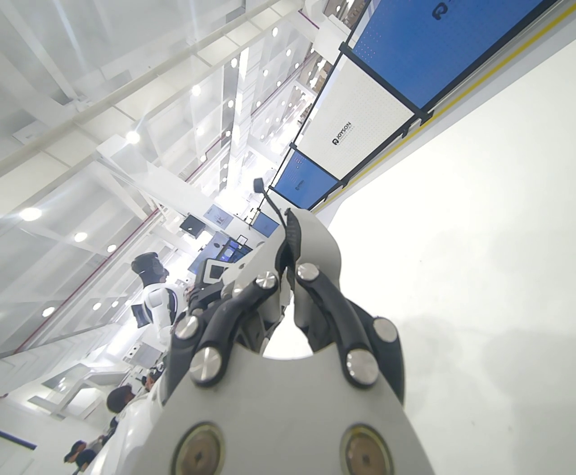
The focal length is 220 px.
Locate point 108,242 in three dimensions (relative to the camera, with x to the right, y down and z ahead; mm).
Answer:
(-6324, 577, 6866)

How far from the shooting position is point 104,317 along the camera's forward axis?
743.4 centimetres

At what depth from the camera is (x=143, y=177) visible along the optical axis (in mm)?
4896

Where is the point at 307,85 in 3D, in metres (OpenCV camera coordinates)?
(0.620, -5.634, 8.119)

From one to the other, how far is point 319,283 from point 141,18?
7787 millimetres

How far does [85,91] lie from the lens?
15.360 ft

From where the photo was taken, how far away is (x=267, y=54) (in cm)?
722.5

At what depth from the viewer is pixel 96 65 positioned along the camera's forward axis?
4.64 metres

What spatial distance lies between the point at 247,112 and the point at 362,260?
29.228ft

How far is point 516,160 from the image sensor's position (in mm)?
229

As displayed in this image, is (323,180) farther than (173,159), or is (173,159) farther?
(173,159)

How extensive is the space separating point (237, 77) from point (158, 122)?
3214 millimetres

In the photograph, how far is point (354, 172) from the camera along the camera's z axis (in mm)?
2765

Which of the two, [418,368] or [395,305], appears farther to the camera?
[395,305]

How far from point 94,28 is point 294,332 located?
7304 millimetres

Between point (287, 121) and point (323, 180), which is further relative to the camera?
point (287, 121)

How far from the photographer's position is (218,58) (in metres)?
5.73

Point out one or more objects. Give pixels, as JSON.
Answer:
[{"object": "zip tie", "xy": [271, 203]}]
